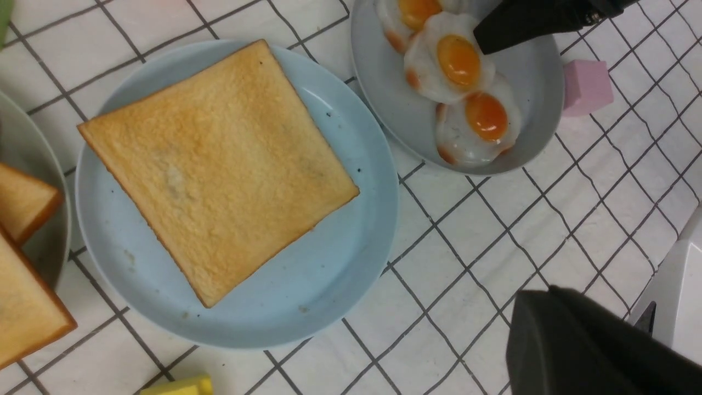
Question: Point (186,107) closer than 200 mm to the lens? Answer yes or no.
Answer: no

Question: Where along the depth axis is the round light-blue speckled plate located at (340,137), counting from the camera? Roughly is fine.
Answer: 341 mm

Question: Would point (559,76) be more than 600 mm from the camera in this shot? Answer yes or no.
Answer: no

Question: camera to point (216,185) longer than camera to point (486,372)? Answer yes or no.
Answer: no

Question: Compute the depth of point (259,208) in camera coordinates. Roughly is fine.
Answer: 290 mm

